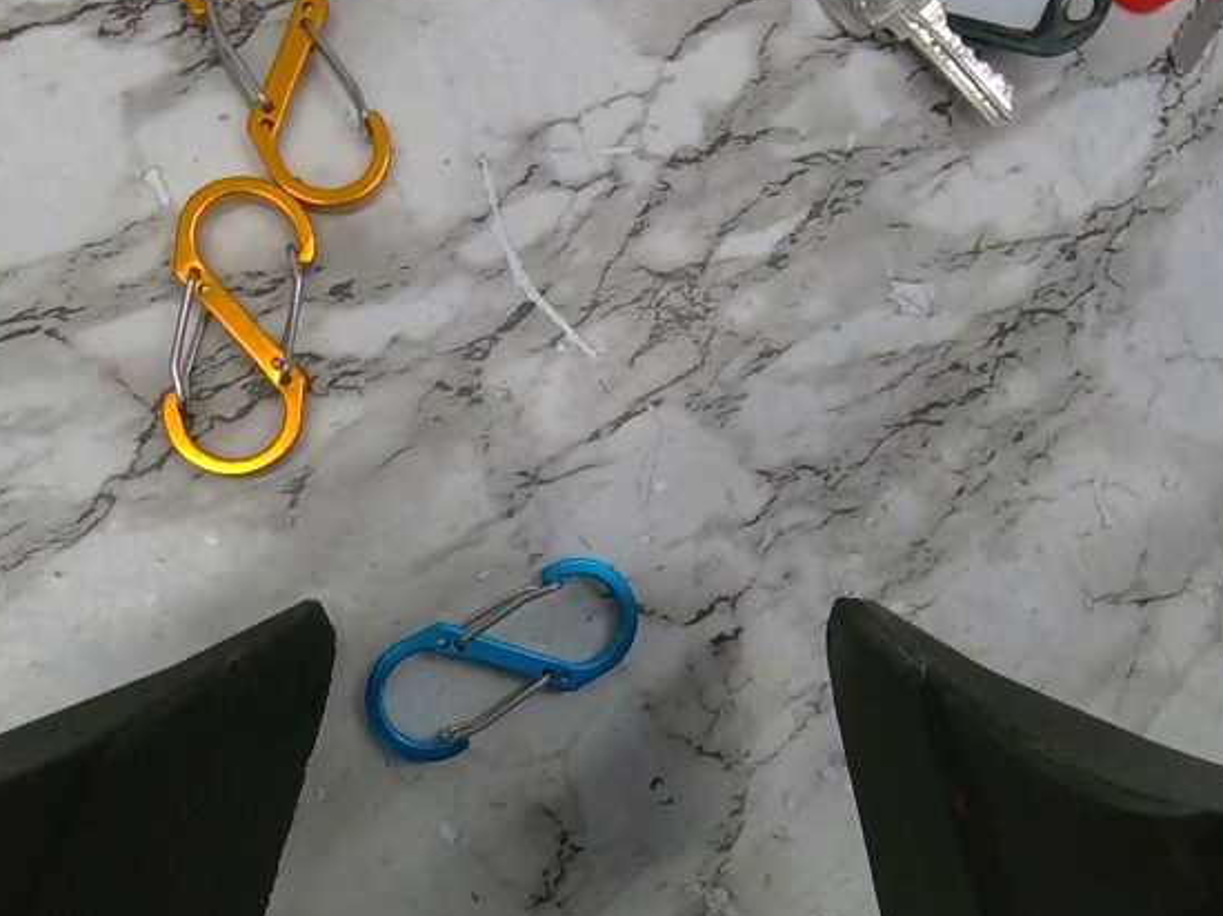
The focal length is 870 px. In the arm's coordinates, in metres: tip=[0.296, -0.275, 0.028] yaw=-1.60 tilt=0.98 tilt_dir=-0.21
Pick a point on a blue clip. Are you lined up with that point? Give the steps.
Blue clip: pixel (443, 639)
Where the gripper would land if it went straight down: (562, 617)
Offset right in the image ≈ -0.022 m
Offset up in the image ≈ -0.003 m
Image right, in the arm's axes = (cos(yaw), sin(yaw)) = (cos(-1.60), sin(-1.60)) = (-0.029, -1.000)
Image up, in the arm's axes = (-sin(yaw), cos(yaw)) = (1.000, -0.029)
Move = offset right · image right + offset up · image up = -0.022 · (-0.029, -1.000) + (-0.003) · (1.000, -0.029) = (-0.002, 0.022) m
Goal = tip + move = (0.296, -0.275) + (-0.002, 0.022) = (0.294, -0.253) m
Distance to move = √((-0.002)² + 0.022²) = 0.022 m
Lined up (within 0.02 m)? 0.022 ≥ 0.02, so no
